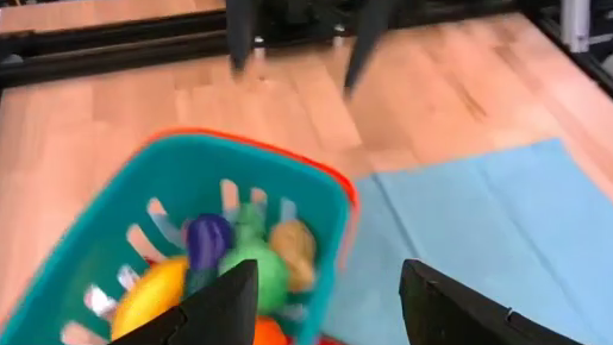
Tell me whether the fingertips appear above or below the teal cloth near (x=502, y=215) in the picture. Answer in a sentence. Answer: In the picture, the fingertips are below the teal cloth near (x=502, y=215).
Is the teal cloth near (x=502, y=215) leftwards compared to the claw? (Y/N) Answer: N.
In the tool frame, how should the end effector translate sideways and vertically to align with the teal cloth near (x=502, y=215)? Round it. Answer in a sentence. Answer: To line the gripper up with the teal cloth near (x=502, y=215) in its own frame, it should move 19 cm to the right and 8 cm down.
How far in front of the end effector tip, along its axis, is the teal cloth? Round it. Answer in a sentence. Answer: Along where the gripper points, the separation between its tips and the teal cloth is 25 cm.
